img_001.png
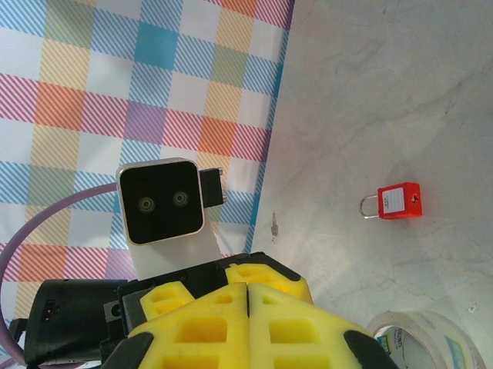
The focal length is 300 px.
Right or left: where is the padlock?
right
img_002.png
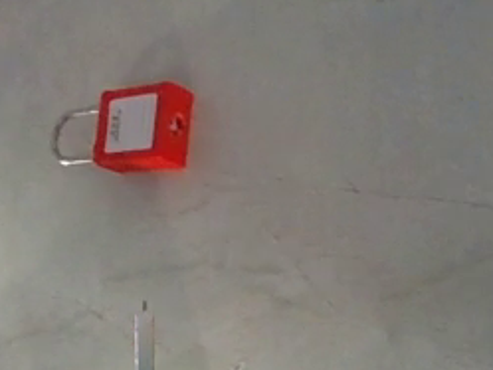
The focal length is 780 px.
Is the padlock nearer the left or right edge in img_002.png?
left
